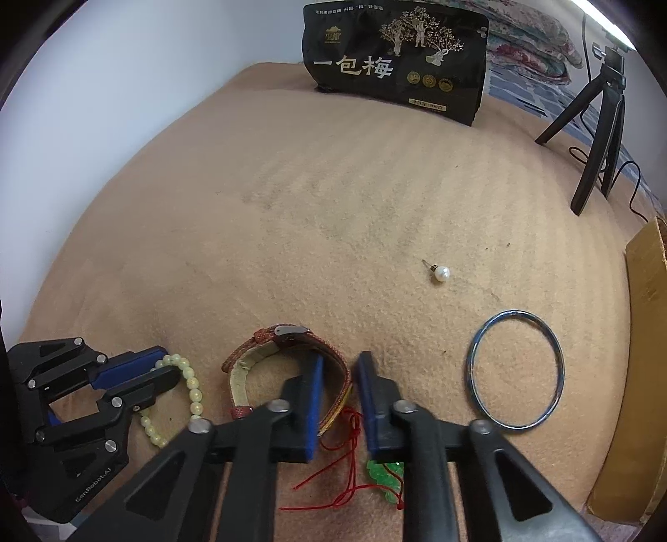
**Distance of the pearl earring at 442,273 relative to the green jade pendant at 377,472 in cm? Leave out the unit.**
11

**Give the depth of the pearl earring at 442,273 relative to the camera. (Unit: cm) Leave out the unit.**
14

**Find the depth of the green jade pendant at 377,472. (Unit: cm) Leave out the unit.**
10

